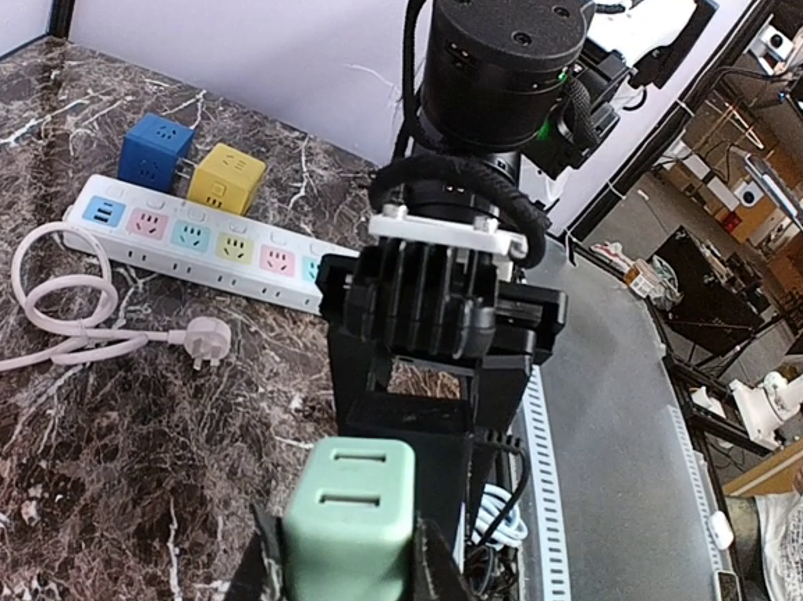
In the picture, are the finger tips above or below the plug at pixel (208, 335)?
Below
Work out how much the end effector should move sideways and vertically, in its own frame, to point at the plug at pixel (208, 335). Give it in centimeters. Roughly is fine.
Left 11 cm; down 9 cm
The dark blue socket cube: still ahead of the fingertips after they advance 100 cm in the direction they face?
Nope
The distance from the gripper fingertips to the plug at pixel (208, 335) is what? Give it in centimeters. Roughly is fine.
28 cm
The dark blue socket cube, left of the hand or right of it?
Left
